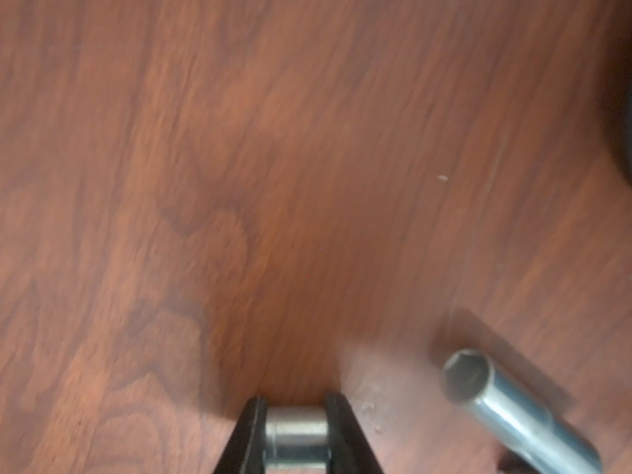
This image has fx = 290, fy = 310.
From where this photo was taken, how far away is the short socket at (295, 436)?
[a] 84 millimeters
[b] 40 millimeters
a
How far does the short socket at (295, 436) sit from the long socket at (519, 404)?
[a] 103 millimeters
[b] 63 millimeters
b
What's the depth to the long socket at (519, 404)?
[a] 84 millimeters
[b] 132 millimeters
[c] 54 millimeters
[d] 205 millimeters
a
Please compute the straight-line distance between the spot at pixel (98, 0) and the spot at pixel (15, 48).
[a] 44 millimeters
[b] 14 millimeters
[c] 25 millimeters
c
How far would I have to move to get from the spot at pixel (386, 292) to the spot at pixel (266, 156) in a straight line?
[a] 18 millimeters
[b] 88 millimeters
[c] 52 millimeters
[d] 31 millimeters
c
How far does the spot at pixel (148, 270) lie from the point of view of this shot?
[a] 42 millimeters
[b] 85 millimeters
b
Guess how far the spot at pixel (266, 156) is from the lens.
[a] 19 millimeters
[b] 80 millimeters
[c] 10 millimeters
[d] 39 millimeters
b
